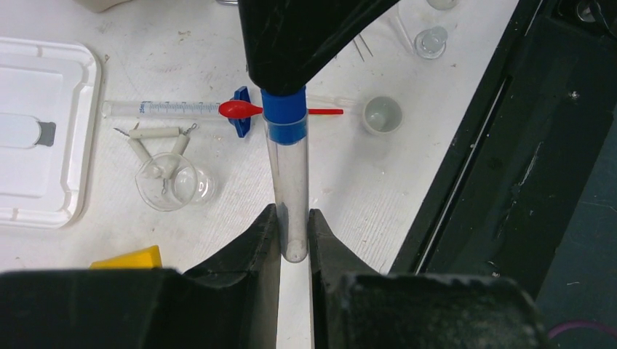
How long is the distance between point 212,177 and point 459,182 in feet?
0.975

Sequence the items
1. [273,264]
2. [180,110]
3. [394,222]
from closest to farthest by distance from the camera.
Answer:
[273,264] < [180,110] < [394,222]

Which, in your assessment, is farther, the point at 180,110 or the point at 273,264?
the point at 180,110

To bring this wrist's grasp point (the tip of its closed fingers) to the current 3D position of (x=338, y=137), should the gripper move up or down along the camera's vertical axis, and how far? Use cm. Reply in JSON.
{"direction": "up", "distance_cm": 6.6}

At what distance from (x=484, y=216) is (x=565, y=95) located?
0.182 metres

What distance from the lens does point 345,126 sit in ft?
1.245

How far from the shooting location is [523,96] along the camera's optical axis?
386 millimetres

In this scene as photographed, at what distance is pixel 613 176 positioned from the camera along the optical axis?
1.247 feet

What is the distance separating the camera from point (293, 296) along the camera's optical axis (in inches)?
14.46

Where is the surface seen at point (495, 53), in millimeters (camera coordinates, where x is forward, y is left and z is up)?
(390, -236, 157)

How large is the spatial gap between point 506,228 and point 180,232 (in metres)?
0.388

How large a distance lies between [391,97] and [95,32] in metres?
0.362

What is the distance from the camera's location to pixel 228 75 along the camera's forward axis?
380 mm

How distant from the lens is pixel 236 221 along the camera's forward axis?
37.1 cm

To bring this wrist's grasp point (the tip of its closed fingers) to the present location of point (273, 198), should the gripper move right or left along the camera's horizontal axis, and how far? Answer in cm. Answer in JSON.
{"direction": "left", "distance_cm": 3.4}

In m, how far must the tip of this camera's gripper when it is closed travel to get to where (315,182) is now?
0.226

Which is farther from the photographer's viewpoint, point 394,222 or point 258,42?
point 394,222

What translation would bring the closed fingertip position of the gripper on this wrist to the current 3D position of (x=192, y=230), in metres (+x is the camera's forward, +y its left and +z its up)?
(0.219, 0.129, -0.044)

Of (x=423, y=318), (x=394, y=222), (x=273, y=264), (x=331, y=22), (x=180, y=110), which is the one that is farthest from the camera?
(x=394, y=222)

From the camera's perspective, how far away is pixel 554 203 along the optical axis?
37.6 cm

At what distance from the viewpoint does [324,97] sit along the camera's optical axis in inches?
14.98

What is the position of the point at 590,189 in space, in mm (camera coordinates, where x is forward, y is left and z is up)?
(378, -345, -13)

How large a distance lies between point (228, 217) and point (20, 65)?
1.012 ft

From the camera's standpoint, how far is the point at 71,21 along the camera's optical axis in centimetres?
37.8

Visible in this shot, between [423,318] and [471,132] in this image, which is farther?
[471,132]

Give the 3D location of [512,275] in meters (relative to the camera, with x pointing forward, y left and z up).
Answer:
(0.371, -0.245, -0.116)

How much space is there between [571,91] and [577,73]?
2.4 cm
